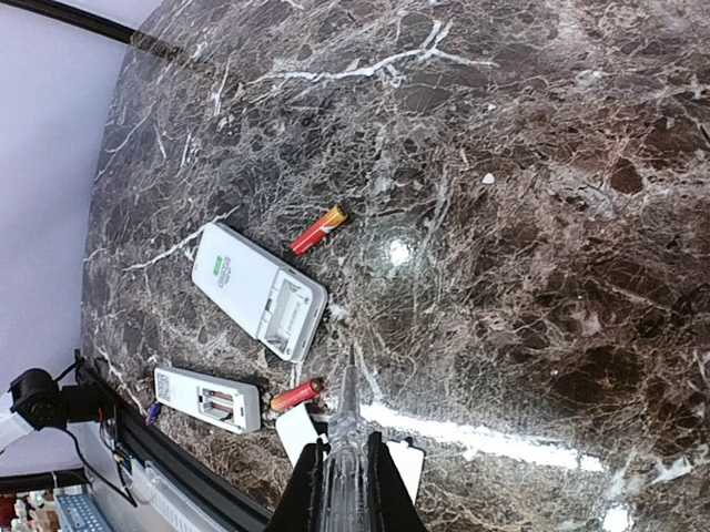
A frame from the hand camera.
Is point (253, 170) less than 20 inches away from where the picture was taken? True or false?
true
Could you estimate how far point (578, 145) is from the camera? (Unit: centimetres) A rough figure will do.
roughly 15 centimetres
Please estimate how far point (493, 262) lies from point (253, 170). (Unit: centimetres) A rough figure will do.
roughly 20 centimetres
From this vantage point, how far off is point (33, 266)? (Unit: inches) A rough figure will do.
roughly 23 inches
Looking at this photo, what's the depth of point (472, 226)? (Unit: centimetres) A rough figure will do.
roughly 18 centimetres
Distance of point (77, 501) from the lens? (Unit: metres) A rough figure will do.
roughly 0.56 metres
